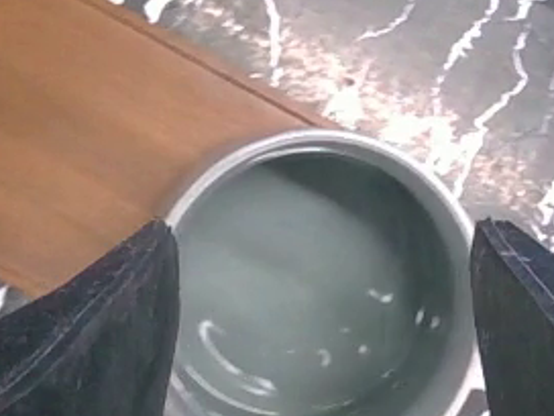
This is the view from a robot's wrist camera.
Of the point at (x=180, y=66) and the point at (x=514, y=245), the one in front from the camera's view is the point at (x=514, y=245).
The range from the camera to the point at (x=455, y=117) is 0.341 meters.
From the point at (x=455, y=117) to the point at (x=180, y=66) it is 0.109 meters.
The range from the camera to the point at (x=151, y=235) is 0.140 meters.
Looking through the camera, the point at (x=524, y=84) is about 0.342 meters away.
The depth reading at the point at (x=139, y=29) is 0.305 meters.
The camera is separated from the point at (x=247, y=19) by 0.334 meters.
